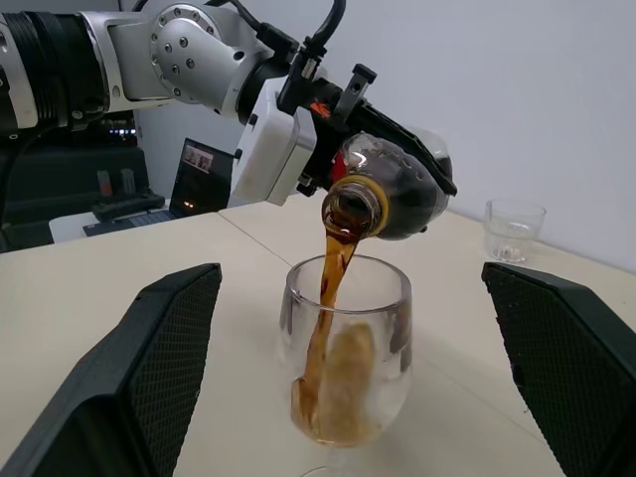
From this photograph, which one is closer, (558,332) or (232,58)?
(558,332)

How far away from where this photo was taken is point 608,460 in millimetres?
63

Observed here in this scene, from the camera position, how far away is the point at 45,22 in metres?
0.206

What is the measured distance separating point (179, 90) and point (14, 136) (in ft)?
0.315

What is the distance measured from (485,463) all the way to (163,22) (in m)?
0.342

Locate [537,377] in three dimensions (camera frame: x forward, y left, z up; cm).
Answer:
(7.9, -4.5, -2.8)

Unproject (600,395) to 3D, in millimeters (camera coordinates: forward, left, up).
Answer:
(62, -46, -25)

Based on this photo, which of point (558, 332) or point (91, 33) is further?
point (91, 33)

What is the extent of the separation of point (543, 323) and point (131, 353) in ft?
0.249

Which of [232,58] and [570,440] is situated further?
[232,58]

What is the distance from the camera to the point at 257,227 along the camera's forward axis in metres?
0.662

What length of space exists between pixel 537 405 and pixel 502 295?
0.084 feet

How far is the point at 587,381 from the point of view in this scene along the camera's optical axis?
0.212ft

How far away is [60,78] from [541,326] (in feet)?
0.835

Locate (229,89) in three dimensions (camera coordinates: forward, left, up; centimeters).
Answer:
(22.8, 5.0, 8.8)

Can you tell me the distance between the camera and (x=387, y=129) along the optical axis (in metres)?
0.196

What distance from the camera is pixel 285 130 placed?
17.2cm

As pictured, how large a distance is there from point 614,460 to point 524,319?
28mm

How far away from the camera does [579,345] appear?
6.7 cm

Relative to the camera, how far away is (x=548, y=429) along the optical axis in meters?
0.076

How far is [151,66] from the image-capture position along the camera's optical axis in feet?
0.778
